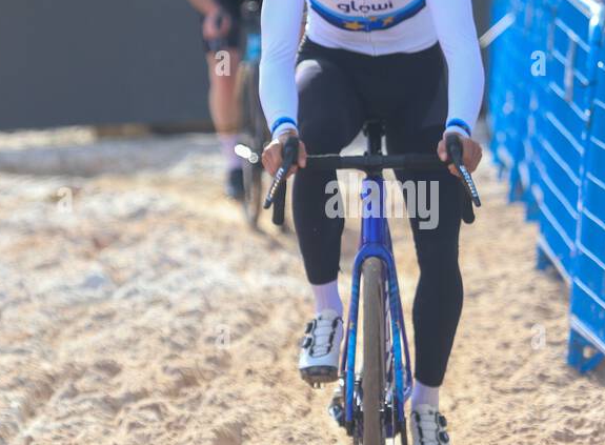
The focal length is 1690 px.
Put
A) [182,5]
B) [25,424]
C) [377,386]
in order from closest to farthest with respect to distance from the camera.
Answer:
[377,386], [25,424], [182,5]

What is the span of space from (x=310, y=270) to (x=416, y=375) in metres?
0.48

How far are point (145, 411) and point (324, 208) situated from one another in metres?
1.78

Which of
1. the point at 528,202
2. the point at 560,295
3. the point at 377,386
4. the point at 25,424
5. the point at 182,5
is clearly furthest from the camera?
the point at 182,5

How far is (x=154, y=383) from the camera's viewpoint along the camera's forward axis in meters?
7.12

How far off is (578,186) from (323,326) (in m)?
2.17

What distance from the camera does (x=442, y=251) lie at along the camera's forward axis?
5312 millimetres

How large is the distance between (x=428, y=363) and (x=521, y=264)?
11.2ft

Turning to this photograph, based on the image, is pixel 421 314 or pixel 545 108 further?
pixel 545 108

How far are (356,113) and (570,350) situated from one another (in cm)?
180

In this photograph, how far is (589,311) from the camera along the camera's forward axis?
6.54 meters

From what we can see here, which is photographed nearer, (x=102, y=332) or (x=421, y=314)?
(x=421, y=314)

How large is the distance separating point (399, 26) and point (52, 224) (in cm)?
555

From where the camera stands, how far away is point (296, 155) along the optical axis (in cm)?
484

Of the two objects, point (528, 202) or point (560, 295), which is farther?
point (528, 202)

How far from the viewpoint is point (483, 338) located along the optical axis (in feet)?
24.5

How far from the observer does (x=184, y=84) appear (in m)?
14.7

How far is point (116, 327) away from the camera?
811 cm

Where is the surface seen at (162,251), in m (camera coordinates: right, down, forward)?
(-0.78, 0.17, 9.52)

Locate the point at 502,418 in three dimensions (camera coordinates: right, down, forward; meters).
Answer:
(0.75, 0.73, 6.27)

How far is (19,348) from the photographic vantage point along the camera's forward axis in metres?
7.83

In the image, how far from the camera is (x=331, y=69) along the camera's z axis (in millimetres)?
5542

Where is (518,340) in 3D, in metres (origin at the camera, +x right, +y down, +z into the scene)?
(0.94, 0.51, 7.30)
